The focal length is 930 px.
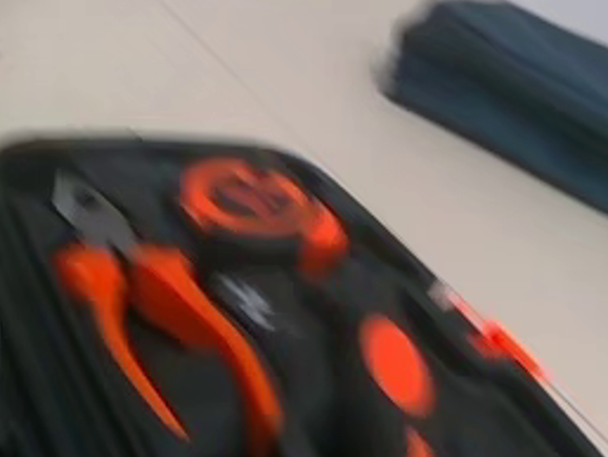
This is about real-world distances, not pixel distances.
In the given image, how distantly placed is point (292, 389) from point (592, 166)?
13.13 inches

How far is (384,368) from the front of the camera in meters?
0.283

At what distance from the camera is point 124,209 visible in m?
0.327

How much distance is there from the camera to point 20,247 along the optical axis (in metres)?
0.280

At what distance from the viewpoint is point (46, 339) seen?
0.822ft

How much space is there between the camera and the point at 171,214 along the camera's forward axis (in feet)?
1.090

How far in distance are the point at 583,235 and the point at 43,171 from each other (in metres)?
0.298

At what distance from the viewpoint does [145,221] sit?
0.325 m

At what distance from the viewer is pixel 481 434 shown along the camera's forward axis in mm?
283

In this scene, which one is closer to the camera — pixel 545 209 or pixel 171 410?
pixel 171 410

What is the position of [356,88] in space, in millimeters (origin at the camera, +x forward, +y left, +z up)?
(560, -30, 84)

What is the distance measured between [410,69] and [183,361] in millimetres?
359

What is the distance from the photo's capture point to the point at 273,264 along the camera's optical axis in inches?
12.91

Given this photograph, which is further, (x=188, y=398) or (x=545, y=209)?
(x=545, y=209)

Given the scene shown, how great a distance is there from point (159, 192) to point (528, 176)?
0.898ft

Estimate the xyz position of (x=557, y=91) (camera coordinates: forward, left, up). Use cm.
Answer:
(53.6, -14.3, 7.8)

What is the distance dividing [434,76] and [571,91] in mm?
87

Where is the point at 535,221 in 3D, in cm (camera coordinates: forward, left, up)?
(49.3, -12.1, 0.4)

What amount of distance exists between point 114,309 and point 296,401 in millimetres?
61

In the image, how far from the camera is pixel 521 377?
0.999ft
